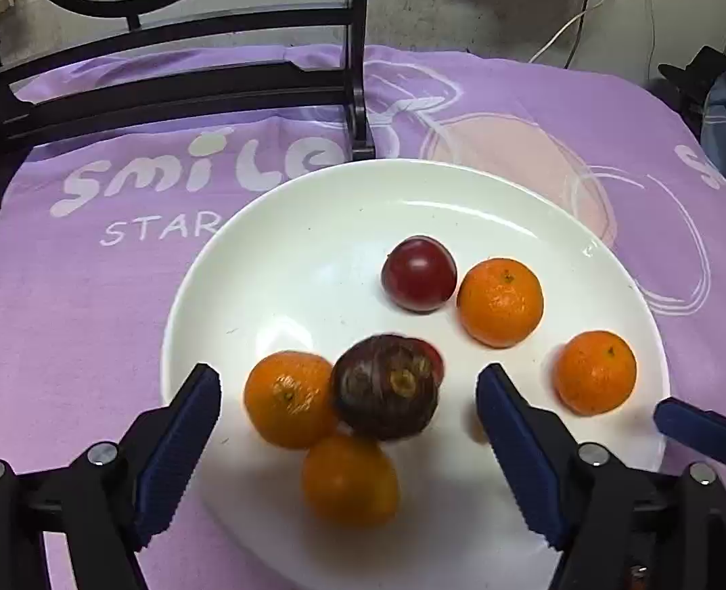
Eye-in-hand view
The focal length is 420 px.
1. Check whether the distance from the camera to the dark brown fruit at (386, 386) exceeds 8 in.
No
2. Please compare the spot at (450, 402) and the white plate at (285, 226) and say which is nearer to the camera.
The spot at (450, 402)
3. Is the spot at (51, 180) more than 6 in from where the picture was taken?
Yes
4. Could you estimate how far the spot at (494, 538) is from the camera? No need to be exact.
About 6 in
